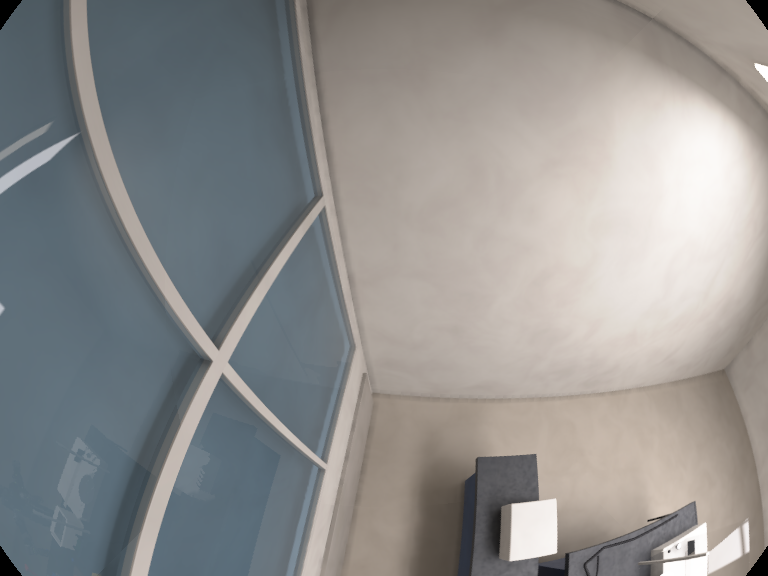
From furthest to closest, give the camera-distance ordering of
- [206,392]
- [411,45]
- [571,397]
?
[571,397]
[411,45]
[206,392]

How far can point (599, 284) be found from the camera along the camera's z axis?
1350 millimetres

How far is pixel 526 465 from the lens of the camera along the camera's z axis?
1327 mm

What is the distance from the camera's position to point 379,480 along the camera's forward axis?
1909mm

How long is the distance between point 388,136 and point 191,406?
112.6cm

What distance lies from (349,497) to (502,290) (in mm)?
1766

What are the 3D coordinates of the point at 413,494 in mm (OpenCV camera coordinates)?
(236, 1653, 1798)

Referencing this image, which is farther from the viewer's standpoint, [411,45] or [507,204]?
[507,204]

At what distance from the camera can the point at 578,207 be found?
108.5 cm

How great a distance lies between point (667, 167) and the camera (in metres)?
0.787

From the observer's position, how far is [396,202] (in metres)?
1.248

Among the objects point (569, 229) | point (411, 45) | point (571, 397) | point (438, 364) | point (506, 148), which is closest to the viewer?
point (411, 45)

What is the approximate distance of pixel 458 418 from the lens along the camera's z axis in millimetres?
2279

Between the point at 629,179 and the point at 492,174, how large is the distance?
74.6 cm

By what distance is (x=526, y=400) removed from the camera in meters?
2.311

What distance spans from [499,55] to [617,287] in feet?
4.893

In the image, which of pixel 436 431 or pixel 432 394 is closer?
pixel 436 431

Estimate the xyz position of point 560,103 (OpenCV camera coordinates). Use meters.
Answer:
(0.719, -0.752, 0.799)

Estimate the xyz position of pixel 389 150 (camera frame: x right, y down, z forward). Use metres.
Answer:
(0.023, -0.583, 1.084)

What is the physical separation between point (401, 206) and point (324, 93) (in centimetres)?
62.3

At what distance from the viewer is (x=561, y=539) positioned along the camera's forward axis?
1.253 meters

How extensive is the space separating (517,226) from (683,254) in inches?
52.03

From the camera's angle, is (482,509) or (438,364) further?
(438,364)
